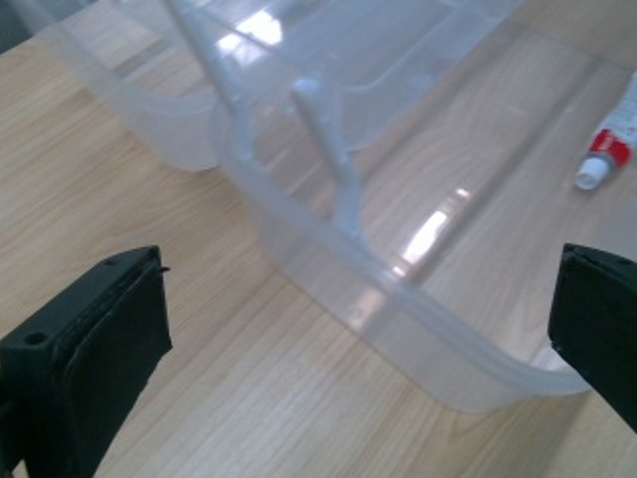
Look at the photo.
<question>How much extra distance from the camera does point (287, 156) have compared with point (460, 395) in cm? Answer in JSON.</question>
<answer>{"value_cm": 9.5}</answer>
<question>Let me know the depth of point (233, 196). I need it in cm. Answer in JSON.</question>
<answer>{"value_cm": 29.4}</answer>
<question>Depth comparison between the red-and-white tube @ (624, 124) and point (317, 319): which is farther? Answer in JSON.</question>
<answer>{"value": "red-and-white tube @ (624, 124)"}</answer>
<question>What depth does the camera see point (369, 152) at in cm? Answer in JSON.</question>
<answer>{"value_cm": 30.9}</answer>
<question>What's the distance between point (369, 152) and the red-and-white tube @ (624, 124) in cm? Answer in JSON.</question>
<answer>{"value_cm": 17.0}</answer>
